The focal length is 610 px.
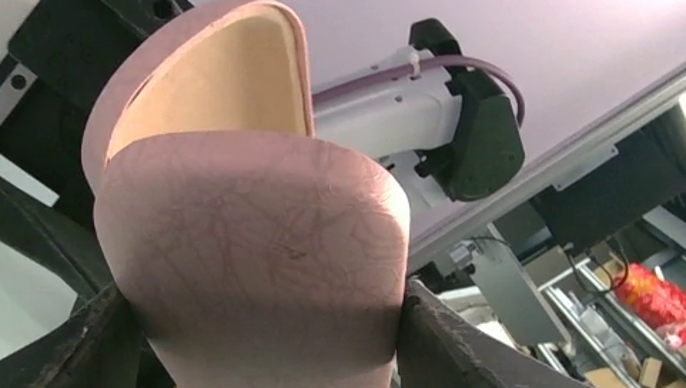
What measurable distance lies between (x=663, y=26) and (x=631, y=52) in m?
0.049

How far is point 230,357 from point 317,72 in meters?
0.692

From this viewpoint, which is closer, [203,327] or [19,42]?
[203,327]

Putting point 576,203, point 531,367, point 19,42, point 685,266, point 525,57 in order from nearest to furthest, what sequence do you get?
point 531,367 < point 19,42 < point 525,57 < point 576,203 < point 685,266

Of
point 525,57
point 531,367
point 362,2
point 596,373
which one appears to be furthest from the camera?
point 596,373

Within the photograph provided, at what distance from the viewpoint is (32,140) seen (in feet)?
0.824

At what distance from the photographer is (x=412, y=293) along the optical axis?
13.3 centimetres

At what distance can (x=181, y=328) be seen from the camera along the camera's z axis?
13.0cm

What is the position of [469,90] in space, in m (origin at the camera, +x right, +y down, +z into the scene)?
(0.083, -0.068, 0.422)

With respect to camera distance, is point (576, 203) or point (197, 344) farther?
point (576, 203)

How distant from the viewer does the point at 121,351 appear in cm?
11.5

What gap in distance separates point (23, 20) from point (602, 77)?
81.4cm

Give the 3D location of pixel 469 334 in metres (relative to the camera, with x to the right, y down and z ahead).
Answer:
(0.021, 0.024, 0.107)

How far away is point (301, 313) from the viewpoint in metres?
0.126

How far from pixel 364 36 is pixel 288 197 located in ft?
2.341

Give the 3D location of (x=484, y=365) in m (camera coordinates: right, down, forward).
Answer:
(0.020, 0.025, 0.092)

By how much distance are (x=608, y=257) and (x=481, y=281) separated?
11.527 ft

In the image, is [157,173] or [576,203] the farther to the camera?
[576,203]

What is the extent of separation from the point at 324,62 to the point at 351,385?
0.690m

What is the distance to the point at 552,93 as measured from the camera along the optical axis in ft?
2.881

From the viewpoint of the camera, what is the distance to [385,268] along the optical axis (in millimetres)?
121

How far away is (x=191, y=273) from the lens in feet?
0.394

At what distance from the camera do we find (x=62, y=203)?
24.7cm
